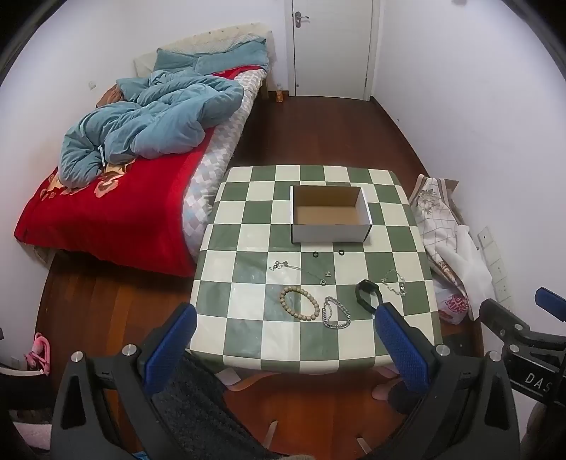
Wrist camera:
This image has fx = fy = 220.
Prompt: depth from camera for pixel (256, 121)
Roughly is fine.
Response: 178 cm

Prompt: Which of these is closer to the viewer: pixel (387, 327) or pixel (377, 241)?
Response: pixel (387, 327)

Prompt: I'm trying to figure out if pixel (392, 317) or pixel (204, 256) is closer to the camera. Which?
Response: pixel (392, 317)

